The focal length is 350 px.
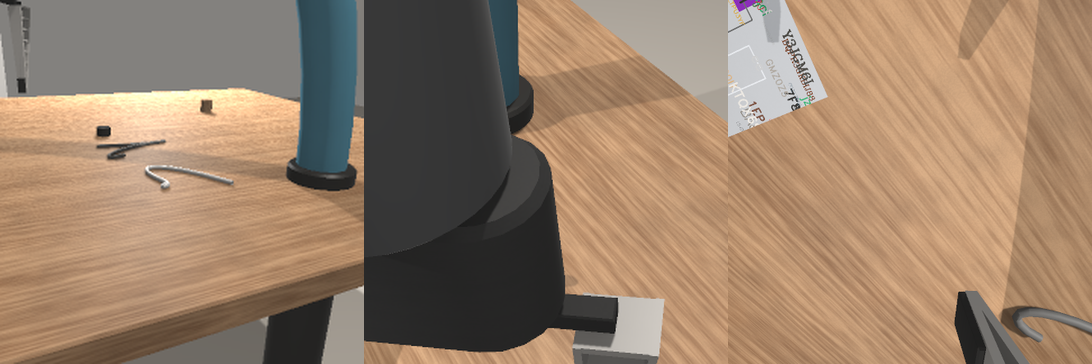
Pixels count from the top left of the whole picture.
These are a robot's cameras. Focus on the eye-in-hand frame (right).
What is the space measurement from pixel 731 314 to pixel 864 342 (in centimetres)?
9.6

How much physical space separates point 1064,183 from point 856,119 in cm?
11.2

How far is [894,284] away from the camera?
0.226 metres

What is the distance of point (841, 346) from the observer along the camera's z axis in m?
0.251

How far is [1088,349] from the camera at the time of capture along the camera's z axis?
0.246 metres

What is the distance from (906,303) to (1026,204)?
0.323ft

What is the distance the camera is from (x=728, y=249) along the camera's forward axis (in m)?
0.215

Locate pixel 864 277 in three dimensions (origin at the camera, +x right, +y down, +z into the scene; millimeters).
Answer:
(-29, 61, 224)

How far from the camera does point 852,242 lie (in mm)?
212

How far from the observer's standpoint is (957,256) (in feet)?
0.706

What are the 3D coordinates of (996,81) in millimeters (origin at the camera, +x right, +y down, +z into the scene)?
(40, -47, 171)

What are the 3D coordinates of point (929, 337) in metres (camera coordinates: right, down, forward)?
(0.013, 0.105, 0.245)

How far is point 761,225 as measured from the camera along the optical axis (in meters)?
0.207

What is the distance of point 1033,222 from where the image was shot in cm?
20.5

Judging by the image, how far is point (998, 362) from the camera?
0.252 feet
